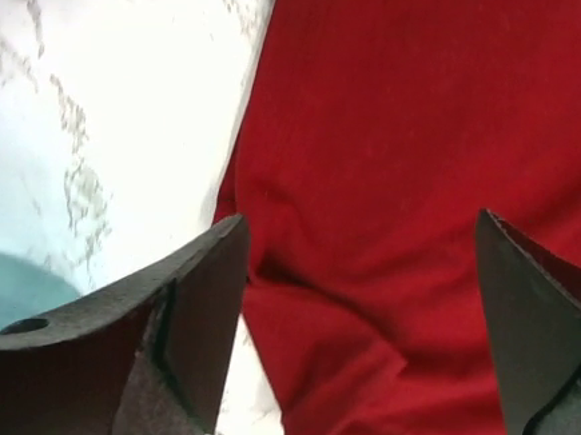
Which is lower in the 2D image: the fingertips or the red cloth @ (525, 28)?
the fingertips
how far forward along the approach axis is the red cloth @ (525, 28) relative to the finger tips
12.9 centimeters
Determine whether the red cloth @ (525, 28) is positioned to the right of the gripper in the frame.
yep
